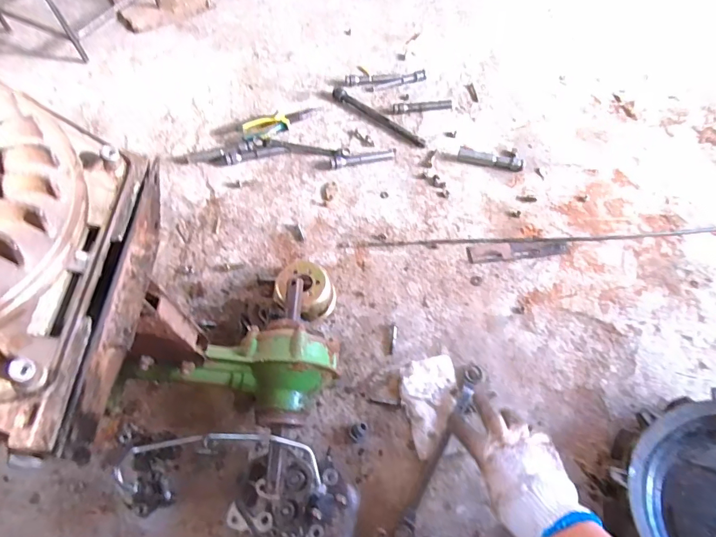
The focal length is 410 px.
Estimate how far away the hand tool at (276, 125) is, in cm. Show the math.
Edge pixels: (242, 131), (320, 110)
True span across the line of sight ~ 16.8 cm
Span in pixels = sqrt((320 - 242)**2 + (131 - 110)**2) = 81 px
Distance from the camera = focal length * true span / span in pixels = 410 * 16.8 / 81 = 85.0 cm
